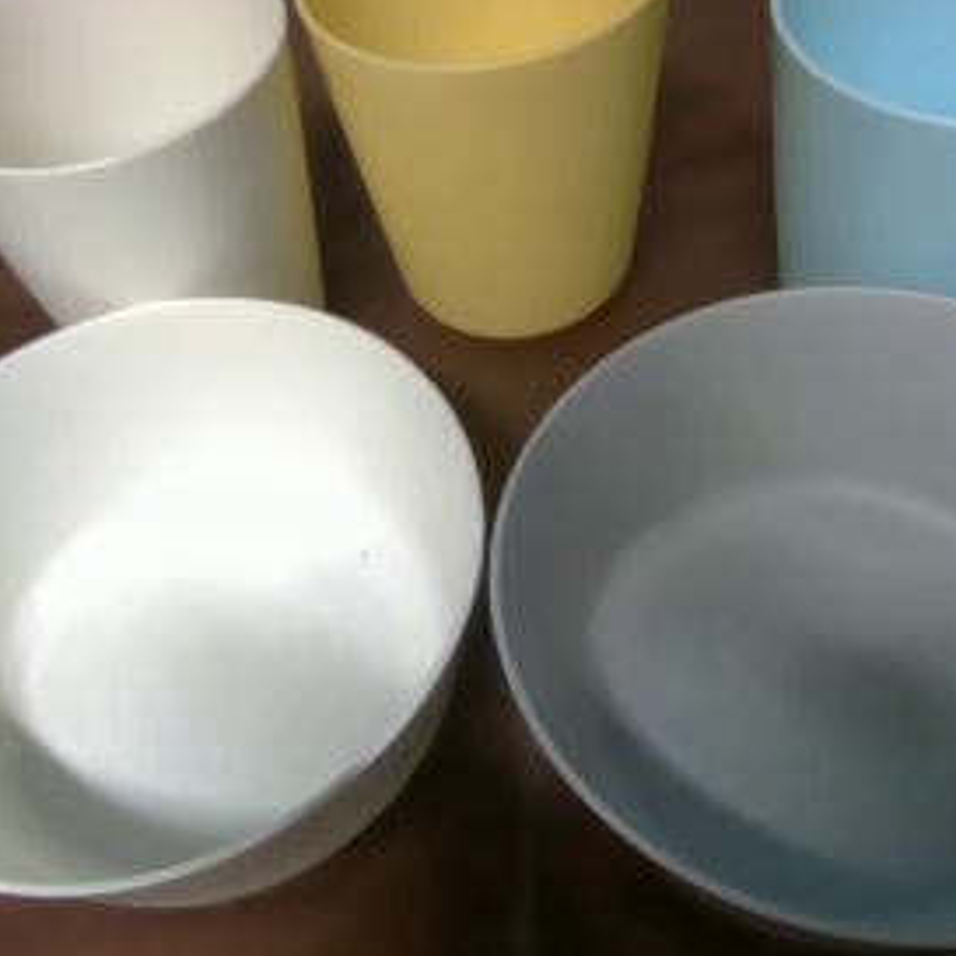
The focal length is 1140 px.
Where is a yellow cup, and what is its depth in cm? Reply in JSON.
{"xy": [485, 12], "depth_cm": 26.4}
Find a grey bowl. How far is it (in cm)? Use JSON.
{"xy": [891, 604], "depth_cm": 22.5}
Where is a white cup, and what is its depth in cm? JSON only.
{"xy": [96, 85], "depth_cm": 25.3}
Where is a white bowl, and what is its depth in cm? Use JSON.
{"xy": [152, 565], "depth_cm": 25.1}
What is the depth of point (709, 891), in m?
0.154
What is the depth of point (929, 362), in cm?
21.5
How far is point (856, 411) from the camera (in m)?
0.228
